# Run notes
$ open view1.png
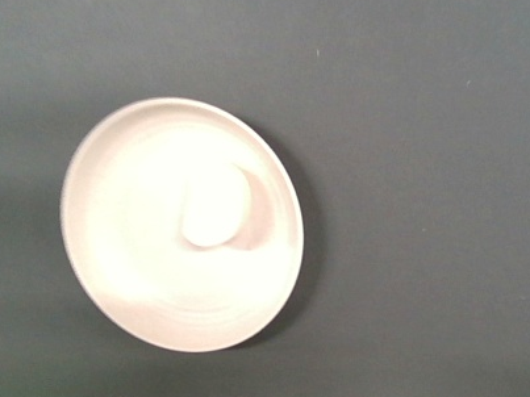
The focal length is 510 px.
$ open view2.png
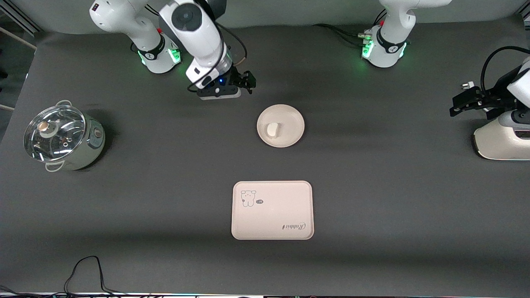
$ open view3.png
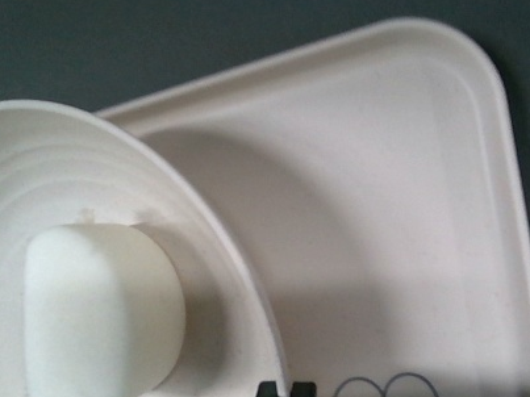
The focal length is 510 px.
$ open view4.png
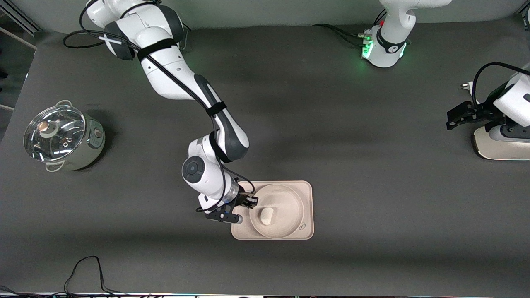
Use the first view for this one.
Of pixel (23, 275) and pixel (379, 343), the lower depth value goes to pixel (379, 343).
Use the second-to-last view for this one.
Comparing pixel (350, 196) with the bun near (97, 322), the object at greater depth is pixel (350, 196).
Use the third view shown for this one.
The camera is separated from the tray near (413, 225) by 17.0 centimeters.
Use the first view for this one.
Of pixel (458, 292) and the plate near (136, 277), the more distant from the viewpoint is the plate near (136, 277).
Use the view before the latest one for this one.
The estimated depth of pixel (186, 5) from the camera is 21.4 centimeters.
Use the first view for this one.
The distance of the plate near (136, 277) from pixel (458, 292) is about 25.8 centimeters.
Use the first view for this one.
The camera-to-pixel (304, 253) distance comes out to 39.7 centimeters.
